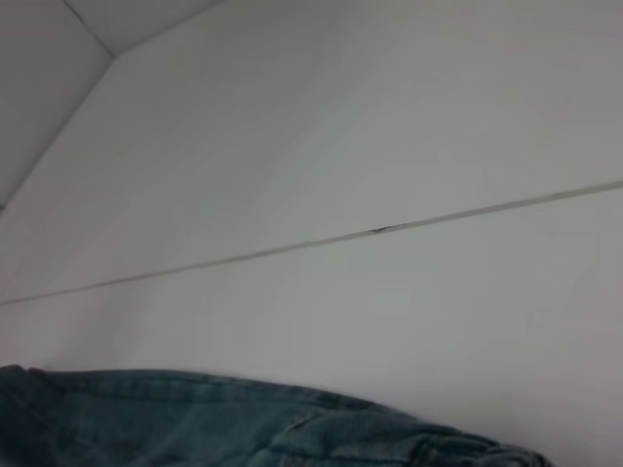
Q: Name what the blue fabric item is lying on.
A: A white surface
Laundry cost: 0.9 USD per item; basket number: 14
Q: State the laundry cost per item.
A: The laundry cost is 0.9 USD per item.
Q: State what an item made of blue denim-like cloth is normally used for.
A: Wearing as clothing
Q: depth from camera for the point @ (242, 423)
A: From the lens, the point @ (242, 423) is about 34.5 centimetres away.
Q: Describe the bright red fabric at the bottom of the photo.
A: The fabric is blue, not red.
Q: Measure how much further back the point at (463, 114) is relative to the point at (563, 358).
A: Along the optical axis, the point at (463, 114) lies beyond the point at (563, 358) by 16.6 centimetres.
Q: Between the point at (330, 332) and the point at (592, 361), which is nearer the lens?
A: Checking the point at (592, 361) against the point at (330, 332), the one with less depth is the point at (592, 361).
